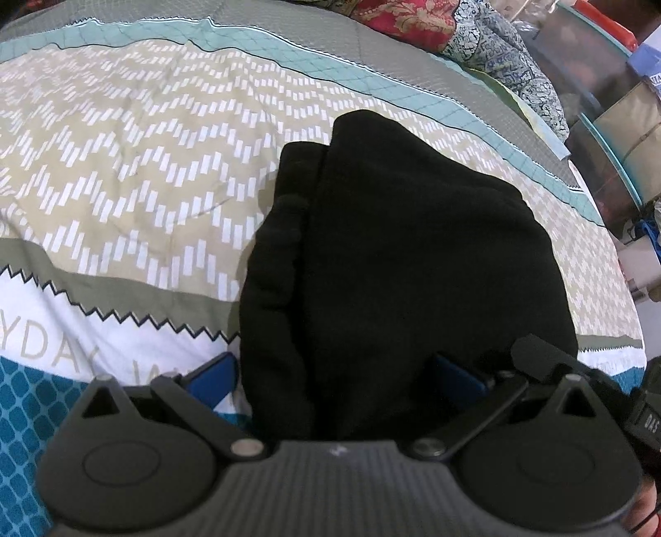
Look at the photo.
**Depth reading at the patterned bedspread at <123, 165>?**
14.0 cm.

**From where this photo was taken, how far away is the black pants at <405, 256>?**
13.2 cm.

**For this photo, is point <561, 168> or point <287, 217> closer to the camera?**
Point <287, 217>.

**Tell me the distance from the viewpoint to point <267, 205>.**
17.7 cm.

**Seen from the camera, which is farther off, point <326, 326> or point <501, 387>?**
Point <326, 326>.

